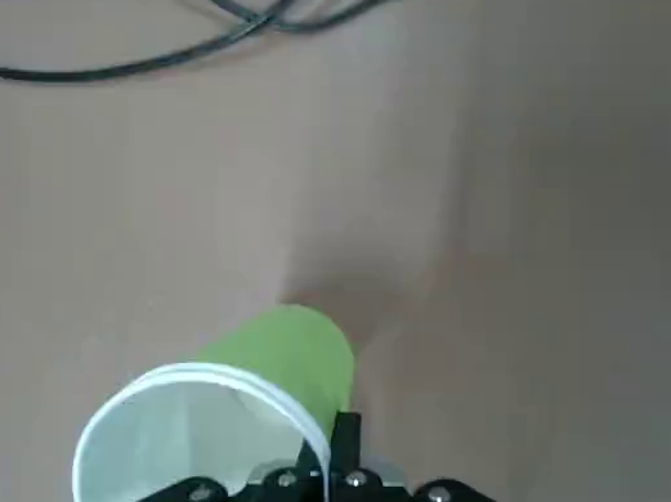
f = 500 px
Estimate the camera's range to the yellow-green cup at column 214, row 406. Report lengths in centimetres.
17.7 centimetres from the camera.
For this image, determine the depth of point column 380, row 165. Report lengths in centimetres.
About 25.7 centimetres from the camera.
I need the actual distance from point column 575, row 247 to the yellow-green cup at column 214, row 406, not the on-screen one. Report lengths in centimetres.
18.2 centimetres or so.
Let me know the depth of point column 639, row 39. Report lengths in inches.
9.5 inches, roughly.
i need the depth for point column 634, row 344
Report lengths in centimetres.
I'd say 23.2 centimetres.
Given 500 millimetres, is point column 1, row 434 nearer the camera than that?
Yes.
